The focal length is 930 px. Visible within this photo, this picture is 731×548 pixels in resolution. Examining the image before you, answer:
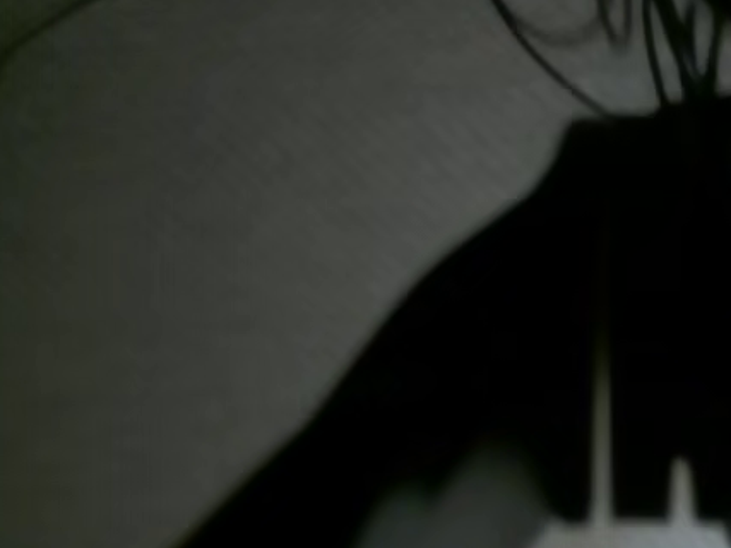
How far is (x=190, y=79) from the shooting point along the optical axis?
543 mm

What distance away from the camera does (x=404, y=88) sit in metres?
0.514

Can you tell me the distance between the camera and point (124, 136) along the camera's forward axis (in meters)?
0.568

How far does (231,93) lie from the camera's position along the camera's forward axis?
540 mm

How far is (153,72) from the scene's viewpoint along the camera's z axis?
21.57 inches

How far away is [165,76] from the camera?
0.546 m
